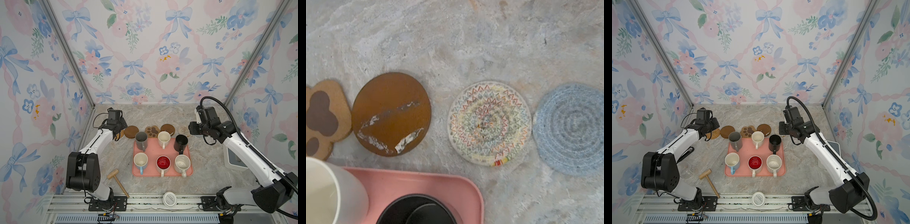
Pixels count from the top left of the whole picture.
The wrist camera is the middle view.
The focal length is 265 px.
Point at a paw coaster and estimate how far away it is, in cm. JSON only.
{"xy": [310, 124], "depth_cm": 37.9}
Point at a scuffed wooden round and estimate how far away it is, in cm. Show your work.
Position in the image: (392, 113)
Edges: (377, 154), (406, 73)
Size in pixels = sqrt((406 - 377)**2 + (154 - 73)**2) = 86 px
Real size ~ 11.2 cm
Distance from the camera = focal length * real size / size in pixels = 265 * 11.2 / 86 = 34.5 cm
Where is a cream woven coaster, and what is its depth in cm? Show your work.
Position in the image: (490, 124)
Edges: (469, 162), (507, 85)
Size in pixels = sqrt((507 - 469)**2 + (162 - 85)**2) = 86 px
Real size ~ 10.9 cm
Distance from the camera = focal length * real size / size in pixels = 265 * 10.9 / 86 = 33.6 cm
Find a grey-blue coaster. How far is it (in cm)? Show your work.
Position in the image: (577, 129)
Edges: (566, 84), (589, 172)
Size in pixels = sqrt((589 - 566)**2 + (172 - 84)**2) = 91 px
Real size ~ 10.9 cm
Distance from the camera = focal length * real size / size in pixels = 265 * 10.9 / 91 = 31.7 cm
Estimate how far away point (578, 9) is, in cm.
37.1
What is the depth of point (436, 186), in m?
0.335
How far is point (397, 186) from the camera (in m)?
0.343
